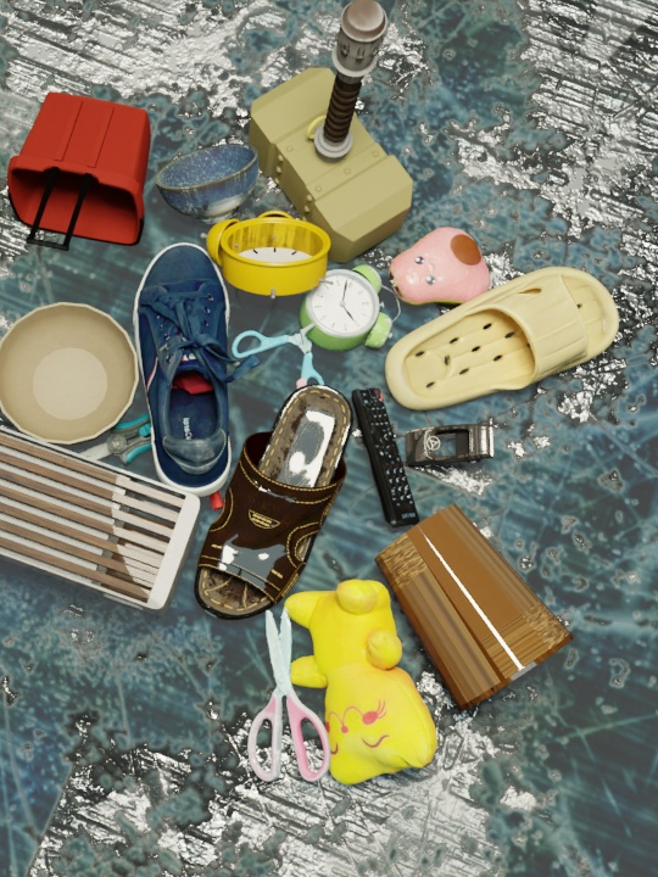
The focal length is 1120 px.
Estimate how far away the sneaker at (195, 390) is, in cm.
113.3
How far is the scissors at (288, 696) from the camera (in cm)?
111.4
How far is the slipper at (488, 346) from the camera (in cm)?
116.6
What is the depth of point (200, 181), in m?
1.18
